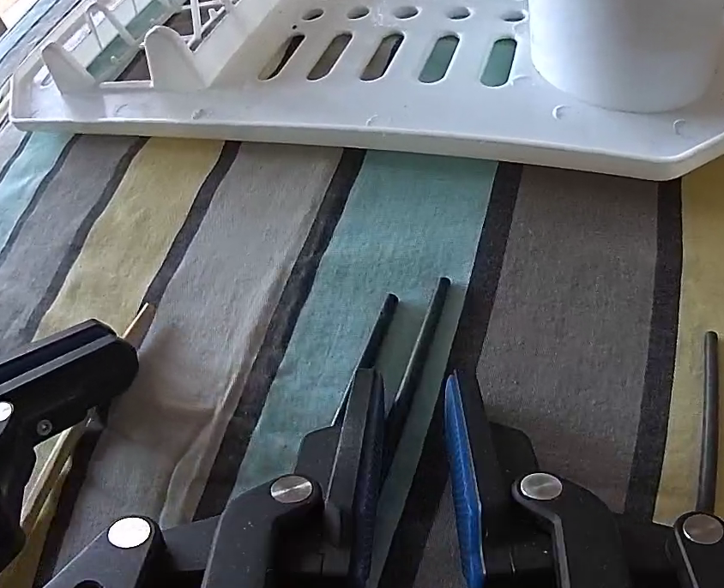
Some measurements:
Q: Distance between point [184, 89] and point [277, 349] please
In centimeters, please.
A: approximately 13 cm
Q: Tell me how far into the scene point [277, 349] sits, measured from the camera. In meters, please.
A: approximately 0.15 m
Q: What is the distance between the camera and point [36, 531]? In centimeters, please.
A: approximately 14 cm
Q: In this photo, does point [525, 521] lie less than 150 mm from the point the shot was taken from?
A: yes
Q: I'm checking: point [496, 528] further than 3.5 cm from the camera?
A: yes
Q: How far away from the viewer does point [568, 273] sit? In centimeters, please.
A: approximately 14 cm
